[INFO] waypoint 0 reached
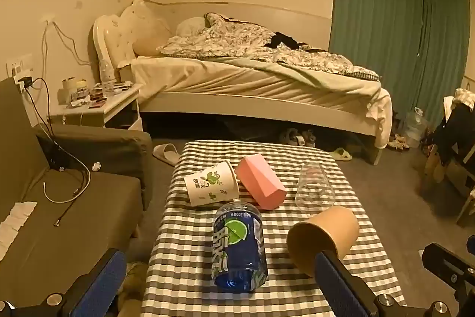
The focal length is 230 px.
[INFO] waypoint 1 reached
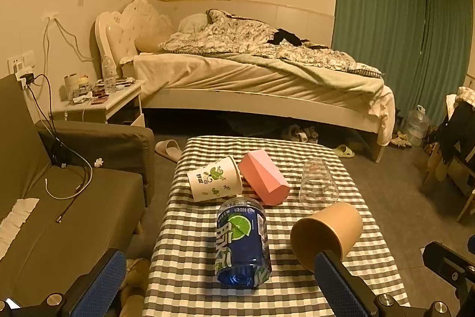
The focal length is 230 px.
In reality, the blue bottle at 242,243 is 3 inches wide.
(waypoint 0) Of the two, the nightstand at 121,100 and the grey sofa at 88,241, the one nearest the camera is the grey sofa.
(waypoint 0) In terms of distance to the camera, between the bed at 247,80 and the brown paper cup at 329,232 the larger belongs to the bed.
